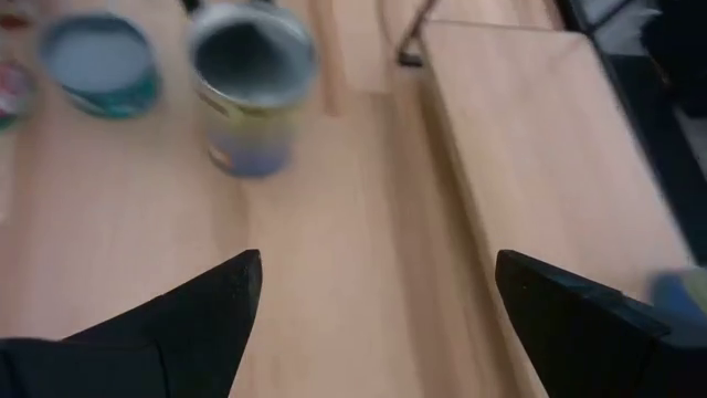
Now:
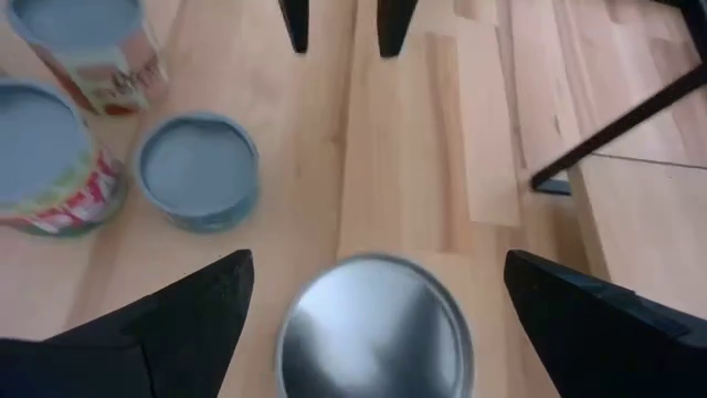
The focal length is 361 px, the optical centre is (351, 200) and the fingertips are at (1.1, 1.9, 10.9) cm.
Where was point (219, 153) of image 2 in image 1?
[116, 45]
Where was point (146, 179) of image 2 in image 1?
[53, 67]
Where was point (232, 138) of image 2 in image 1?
[126, 33]
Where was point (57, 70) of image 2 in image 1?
out of view
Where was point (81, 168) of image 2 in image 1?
out of view
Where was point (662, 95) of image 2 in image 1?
out of view
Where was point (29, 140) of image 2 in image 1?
out of view
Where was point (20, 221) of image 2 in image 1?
out of view
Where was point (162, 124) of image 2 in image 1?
[57, 20]
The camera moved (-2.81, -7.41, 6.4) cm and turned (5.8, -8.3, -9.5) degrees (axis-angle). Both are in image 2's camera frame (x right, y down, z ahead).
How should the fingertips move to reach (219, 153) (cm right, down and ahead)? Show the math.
Match in image 1: (116, 45)
Lens distortion: small
With the camera's turn undone = (116, 45) rotated by (-5.8, 8.3, 9.5) degrees = (214, 68)
Parallax in y = 68 - 153 = -85 px
Pixels from centre = 68 - 200 = -132 px
Depth = (focal length · move down - pixels from centre · move ahead) / parallax = (361 · (-7.41) - (-132) · 6.4) / (-85) = (-2675.01 - (-844.8)) / (-85) = -1830.21 / (-85) = 21.5 cm
Right of the camera = (x - centre x) · depth / focal length = (219 - 351) · 21.5 / 361 = -7.9 cm
Down from the camera = (y - centre y) · depth / focal length = (153 - 200) · 21.5 / 361 = -2.8 cm
Offset = (right, down, depth) - fingertips = (-7.9, -2.8, 21.5) - (1.1, 1.9, 10.9) = (-9.0, -4.7, 10.6) cm
Between the fingers? no
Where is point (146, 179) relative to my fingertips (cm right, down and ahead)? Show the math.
Match in image 1: (53, 67)
Lens distortion: small
With the camera's turn undone = (53, 67) rotated by (-5.8, 8.3, 9.5) degrees = (159, 80)
Parallax in y = 80 - 179 = -99 px
Pixels from centre = 80 - 200 = -120 px
Depth = (focal length · move down - pixels from centre · move ahead) / parallax = (361 · (-7.41) - (-120) · 6.4) / (-99) = (-2675.01 - (-768)) / (-99) = -1907.01 / (-99) = 19.3 cm
Right of the camera = (x - centre x) · depth / focal length = (146 - 351) · 19.3 / 361 = -11.0 cm
Down from the camera = (y - centre y) · depth / focal length = (179 - 200) · 19.3 / 361 = -1.1 cm
Offset = (right, down, depth) - fingertips = (-11.0, -1.1, 19.3) - (1.1, 1.9, 10.9) = (-12.1, -3.0, 8.4) cm
Between the fingers? no
